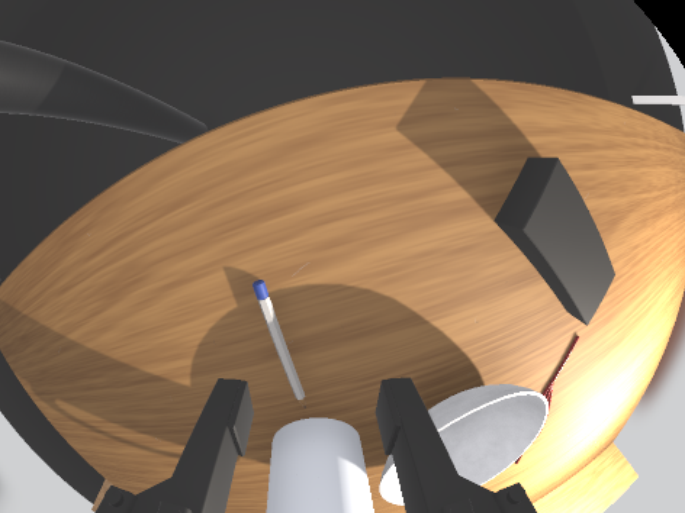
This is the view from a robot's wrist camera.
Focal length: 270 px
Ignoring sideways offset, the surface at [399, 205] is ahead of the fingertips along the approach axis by 0.095 m.
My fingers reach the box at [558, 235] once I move 0.163 m right, 0.051 m up and 0.067 m forward.
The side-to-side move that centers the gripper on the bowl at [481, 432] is 0.187 m right.
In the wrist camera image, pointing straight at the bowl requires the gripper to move down.
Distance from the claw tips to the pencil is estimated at 0.094 m.
